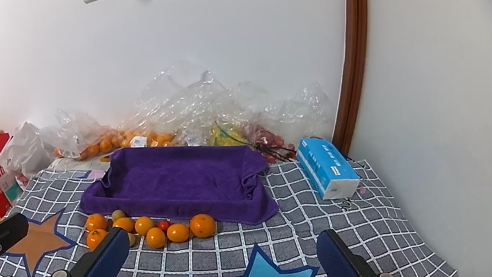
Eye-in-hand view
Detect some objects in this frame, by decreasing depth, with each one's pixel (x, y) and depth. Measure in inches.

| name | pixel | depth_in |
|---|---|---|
| orange fruit | [105, 145] | 23.3 |
| orange fruit | [93, 150] | 22.7 |
| purple towel | [223, 183] | 18.6 |
| clear plastic bag | [76, 131] | 18.2 |
| blue tissue box | [333, 177] | 15.6 |
| orange fruit | [128, 224] | 13.7 |
| orange fruit | [202, 225] | 13.7 |
| orange fruit | [143, 224] | 13.6 |
| orange fruit | [176, 233] | 13.3 |
| orange fruit | [95, 221] | 13.3 |
| orange fruit | [155, 237] | 12.8 |
| orange fruit | [94, 237] | 11.7 |

